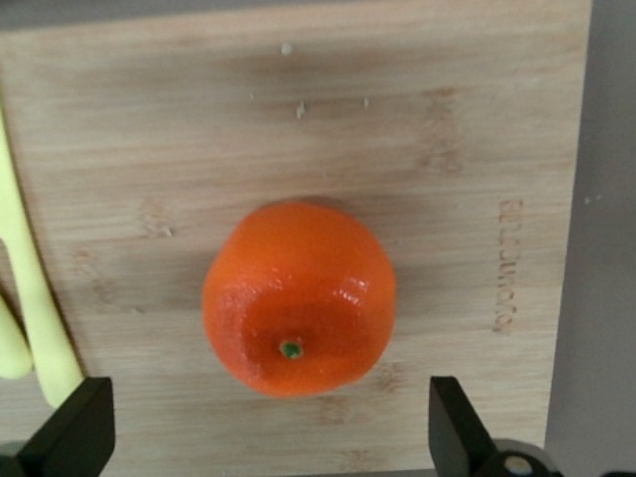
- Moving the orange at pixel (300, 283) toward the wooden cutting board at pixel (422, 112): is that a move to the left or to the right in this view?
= right
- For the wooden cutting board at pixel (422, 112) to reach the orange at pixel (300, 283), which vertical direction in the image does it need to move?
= down
